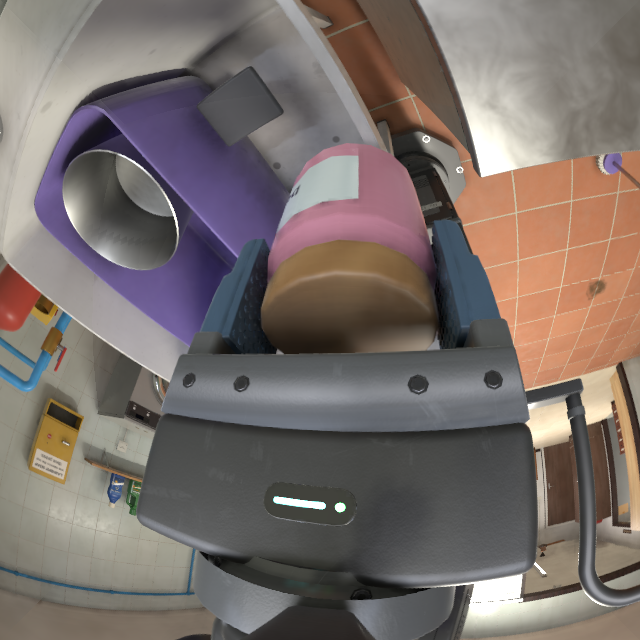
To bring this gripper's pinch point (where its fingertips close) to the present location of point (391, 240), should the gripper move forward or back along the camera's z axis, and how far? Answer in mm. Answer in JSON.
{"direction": "back", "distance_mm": 37}

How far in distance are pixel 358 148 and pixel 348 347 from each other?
99mm

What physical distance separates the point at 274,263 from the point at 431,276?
0.060m

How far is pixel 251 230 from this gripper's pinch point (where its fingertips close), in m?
0.281

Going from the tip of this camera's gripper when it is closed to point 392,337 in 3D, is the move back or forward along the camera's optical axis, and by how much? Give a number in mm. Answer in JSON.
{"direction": "back", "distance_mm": 26}

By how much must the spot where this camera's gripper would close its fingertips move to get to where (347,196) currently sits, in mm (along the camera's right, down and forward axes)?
(-5, -17, -31)

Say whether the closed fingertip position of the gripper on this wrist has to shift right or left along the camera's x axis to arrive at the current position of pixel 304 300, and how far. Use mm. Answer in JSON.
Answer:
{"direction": "left", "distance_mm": 19}

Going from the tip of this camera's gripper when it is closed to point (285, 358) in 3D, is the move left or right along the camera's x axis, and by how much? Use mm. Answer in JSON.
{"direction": "left", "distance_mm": 23}

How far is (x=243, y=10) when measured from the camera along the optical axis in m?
0.207

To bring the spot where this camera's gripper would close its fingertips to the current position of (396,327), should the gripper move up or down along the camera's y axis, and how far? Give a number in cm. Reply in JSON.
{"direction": "down", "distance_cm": 2.9}

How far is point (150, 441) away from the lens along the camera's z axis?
199.9cm

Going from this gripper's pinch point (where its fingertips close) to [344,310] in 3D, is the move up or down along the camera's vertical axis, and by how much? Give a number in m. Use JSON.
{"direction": "down", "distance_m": 0.024}

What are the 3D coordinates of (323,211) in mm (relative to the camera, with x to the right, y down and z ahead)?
(1, -37, 95)

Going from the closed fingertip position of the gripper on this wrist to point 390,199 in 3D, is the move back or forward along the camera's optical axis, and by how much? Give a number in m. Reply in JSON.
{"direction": "back", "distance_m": 0.027}

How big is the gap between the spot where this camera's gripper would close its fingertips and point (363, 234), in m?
0.038

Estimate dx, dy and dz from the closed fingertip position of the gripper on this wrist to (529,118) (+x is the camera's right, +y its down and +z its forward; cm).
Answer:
(21.6, -19.5, 7.6)

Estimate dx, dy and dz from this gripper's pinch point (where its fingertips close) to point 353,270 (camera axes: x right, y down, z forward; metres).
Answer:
(-0.005, 0.013, -0.048)

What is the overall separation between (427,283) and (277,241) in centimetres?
5.7

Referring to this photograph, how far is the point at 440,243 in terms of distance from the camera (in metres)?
0.096

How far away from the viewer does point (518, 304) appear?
1.446m
